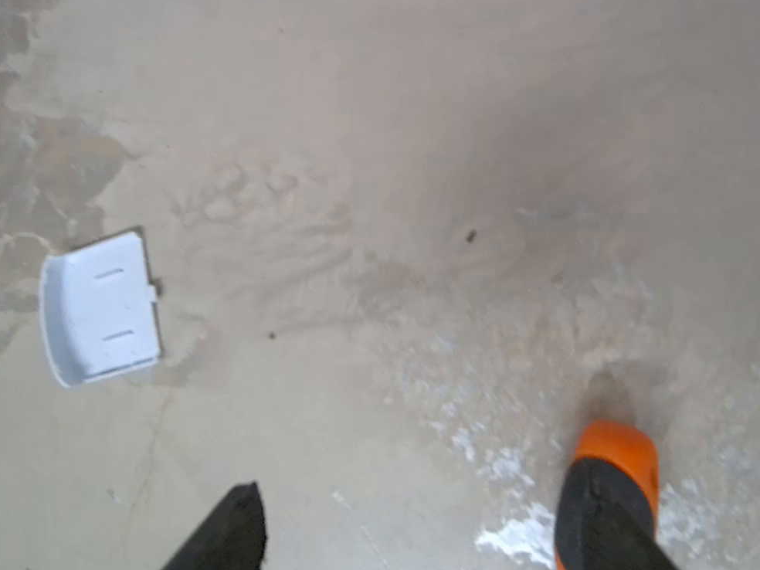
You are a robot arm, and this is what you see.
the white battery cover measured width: 49 millimetres
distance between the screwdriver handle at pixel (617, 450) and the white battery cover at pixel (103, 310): 190 millimetres
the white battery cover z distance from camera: 204 millimetres
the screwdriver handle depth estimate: 140 millimetres
